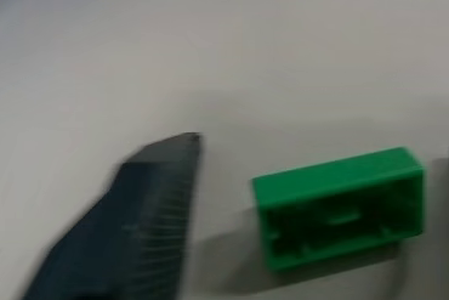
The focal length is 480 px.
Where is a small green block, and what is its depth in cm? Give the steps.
Location: (357, 203)
Endpoints: (259, 225), (423, 191)
Size in the image = sqrt((423 - 259)^2 + (225 - 191)^2) = 167 px
True size: about 3.1 cm
Depth = focal length * true size / size in the image = 480 * 3.1 / 167 = 8.9 cm
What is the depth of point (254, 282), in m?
0.093
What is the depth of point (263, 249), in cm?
8.8
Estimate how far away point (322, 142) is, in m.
0.106
